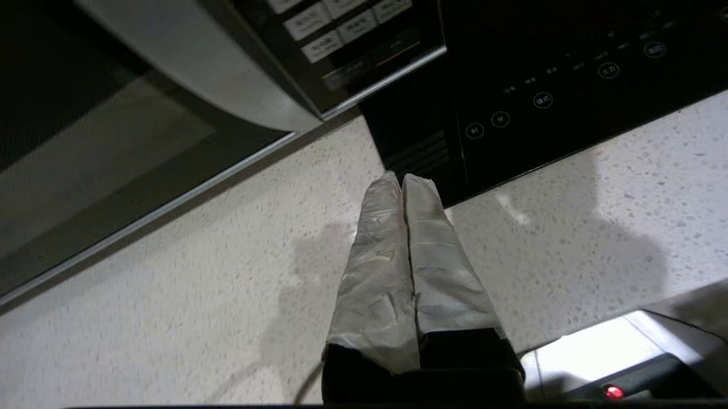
The range from the camera to the tabletop at pixel column 188, row 273 is 12.3 inches.
From where the picture was taken, the spot at pixel column 204, row 348 is about 11.3 inches away.
In this image, the depth of the spot at pixel column 642, row 138 is roughly 9.5 inches.
Along the camera's viewing axis, the spot at pixel column 78, row 292 is 13.3 inches out.
The spot at pixel column 216, row 232 is at a depth of 12.4 inches.
